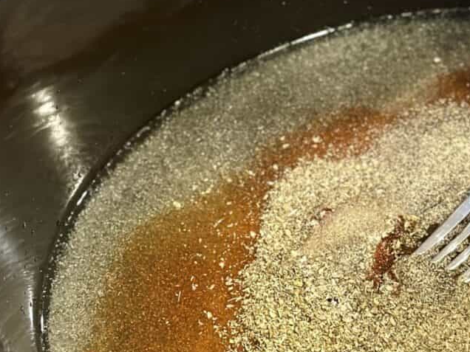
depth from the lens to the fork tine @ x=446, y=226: 554 millimetres
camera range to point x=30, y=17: 546 millimetres
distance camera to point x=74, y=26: 569 millimetres
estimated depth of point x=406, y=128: 612 millimetres
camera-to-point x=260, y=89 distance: 633 millimetres
